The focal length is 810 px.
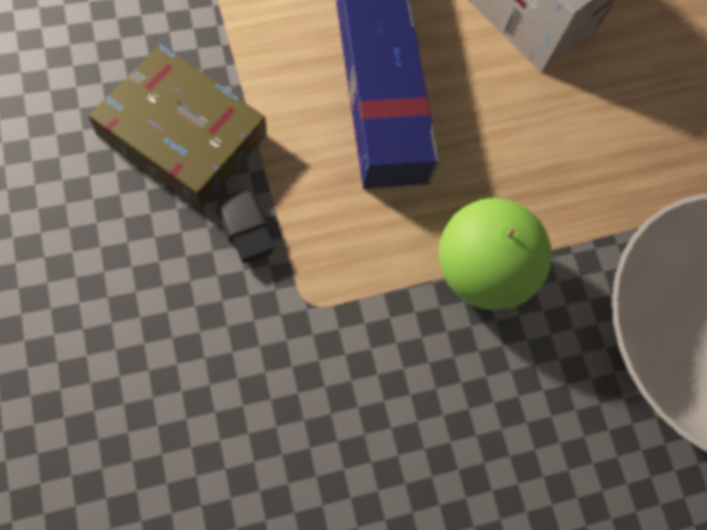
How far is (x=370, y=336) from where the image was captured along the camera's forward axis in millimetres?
506

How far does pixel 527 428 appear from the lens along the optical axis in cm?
49.6

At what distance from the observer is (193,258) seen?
51.1cm

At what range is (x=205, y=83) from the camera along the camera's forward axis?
52.2 centimetres

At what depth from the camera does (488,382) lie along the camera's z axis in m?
0.503

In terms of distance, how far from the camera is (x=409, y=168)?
0.515 m

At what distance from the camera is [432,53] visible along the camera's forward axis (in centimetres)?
57.8

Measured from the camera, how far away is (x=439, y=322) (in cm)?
51.3

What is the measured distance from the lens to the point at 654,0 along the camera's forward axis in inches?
24.18
